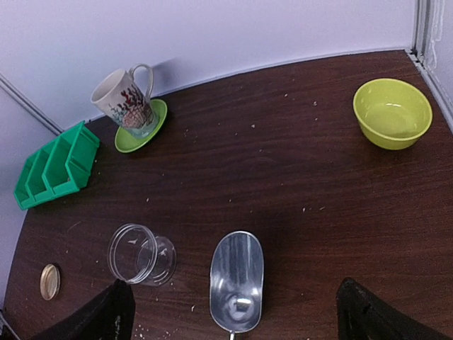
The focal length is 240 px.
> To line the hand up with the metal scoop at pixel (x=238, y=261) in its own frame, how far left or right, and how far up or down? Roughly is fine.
Right: 1 centimeter, then down: 10 centimeters
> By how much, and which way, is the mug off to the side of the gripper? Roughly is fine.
Left: 21 centimeters
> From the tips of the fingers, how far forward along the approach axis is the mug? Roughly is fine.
36 centimeters
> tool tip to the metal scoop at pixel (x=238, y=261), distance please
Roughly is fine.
15 centimeters
